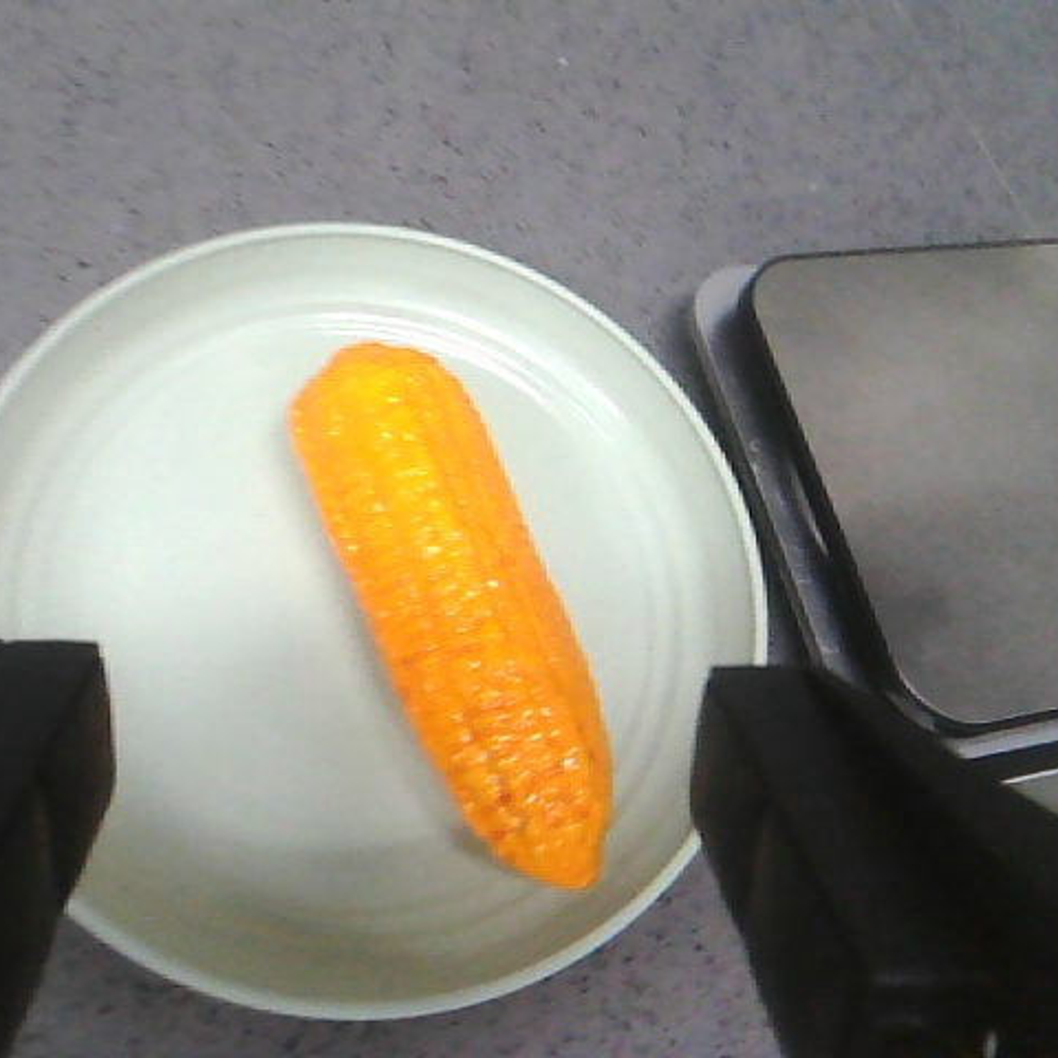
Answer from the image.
which one closer to camera, the corn or the pale-green plate?
the corn
Does the width of the corn exceed 0.09 metres? (yes/no)
no
Give the true size of the corn along its longest axis. Give it in m.
0.135 metres
